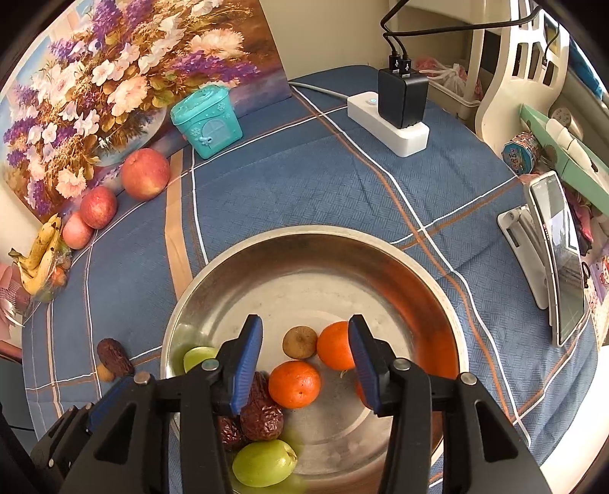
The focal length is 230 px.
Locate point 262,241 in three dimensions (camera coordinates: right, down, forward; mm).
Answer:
(-33, -15, 180)

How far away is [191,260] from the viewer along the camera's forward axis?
220mm

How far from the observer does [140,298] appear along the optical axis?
0.716 ft

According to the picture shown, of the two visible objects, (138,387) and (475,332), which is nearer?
(138,387)

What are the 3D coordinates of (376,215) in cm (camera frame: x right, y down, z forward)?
(6.7, -4.2, 20.3)

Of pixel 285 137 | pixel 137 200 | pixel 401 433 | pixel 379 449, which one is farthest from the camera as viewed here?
pixel 137 200

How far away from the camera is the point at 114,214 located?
29.9cm

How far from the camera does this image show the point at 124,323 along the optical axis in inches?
8.32

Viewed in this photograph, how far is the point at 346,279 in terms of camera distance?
0.18 metres

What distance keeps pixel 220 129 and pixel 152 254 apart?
0.604ft

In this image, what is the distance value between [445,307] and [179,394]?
157mm

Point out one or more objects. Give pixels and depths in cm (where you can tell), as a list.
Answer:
- flower painting (113, 83)
- steel bowl (304, 243): 18.2 cm
- small brown fruit (299, 342): 15.6 cm
- stand (528, 256)
- teal tin (207, 119): 24.0 cm

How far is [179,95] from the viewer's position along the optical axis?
0.831 feet

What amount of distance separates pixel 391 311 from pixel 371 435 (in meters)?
0.10

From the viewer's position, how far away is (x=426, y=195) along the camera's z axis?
0.20 metres

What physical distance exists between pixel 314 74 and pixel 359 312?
1.462ft

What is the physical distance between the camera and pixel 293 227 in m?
0.18

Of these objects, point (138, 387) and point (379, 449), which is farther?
point (379, 449)
